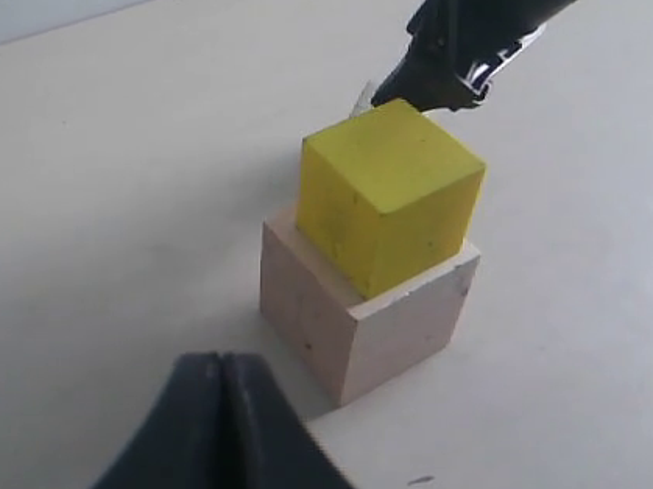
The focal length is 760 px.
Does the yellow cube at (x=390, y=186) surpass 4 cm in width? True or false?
True
